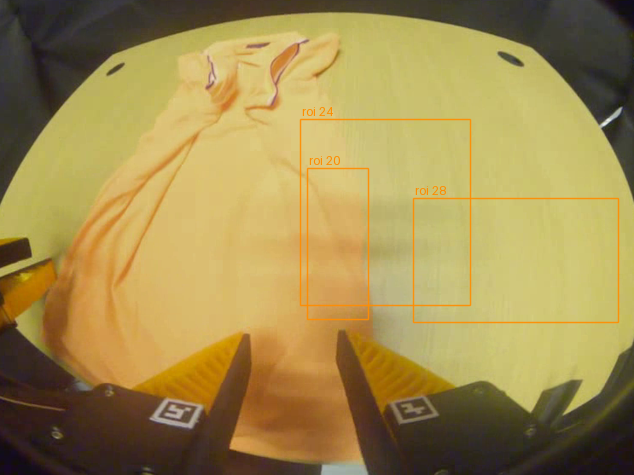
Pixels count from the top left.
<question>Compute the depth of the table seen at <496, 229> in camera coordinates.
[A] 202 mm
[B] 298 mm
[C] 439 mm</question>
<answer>A</answer>
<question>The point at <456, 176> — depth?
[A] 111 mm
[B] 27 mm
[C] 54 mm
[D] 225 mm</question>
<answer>D</answer>
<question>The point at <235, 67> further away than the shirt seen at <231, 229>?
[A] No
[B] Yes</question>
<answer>B</answer>
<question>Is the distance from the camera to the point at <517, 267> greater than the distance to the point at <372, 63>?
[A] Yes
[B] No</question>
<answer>B</answer>
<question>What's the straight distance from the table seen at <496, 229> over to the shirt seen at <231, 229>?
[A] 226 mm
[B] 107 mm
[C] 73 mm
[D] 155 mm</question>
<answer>A</answer>
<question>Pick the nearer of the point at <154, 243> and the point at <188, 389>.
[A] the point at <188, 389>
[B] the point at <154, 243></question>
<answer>A</answer>
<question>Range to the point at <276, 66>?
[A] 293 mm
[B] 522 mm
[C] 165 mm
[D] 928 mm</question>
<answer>A</answer>
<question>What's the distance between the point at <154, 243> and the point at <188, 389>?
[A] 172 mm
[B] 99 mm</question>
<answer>A</answer>
